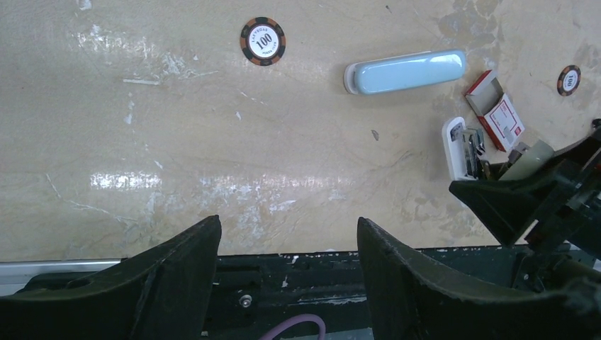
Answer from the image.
Measure the sideways offset of the small red-and-white box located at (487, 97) from the jaws. (Unit: centimeters) Use signs: + is right. 22.7
Is the orange-and-black poker chip located at (261, 35) beyond where the jaws end up after a 8 cm advance along their pointing direction? yes
am I lined up on the orange-and-black poker chip located at (261, 35) to within 2 cm no
Looking at the image, how far left or right of the fingertips is the pale blue plastic stapler? (Unit: centimeters) Use signs: + is right. 10.8
would 6.9 cm of forward travel leave the gripper short of the pale blue plastic stapler yes
How much farther forward along the gripper's pointing direction is the small red-and-white box than the fingertips? (Unit: centimeters) 22.8
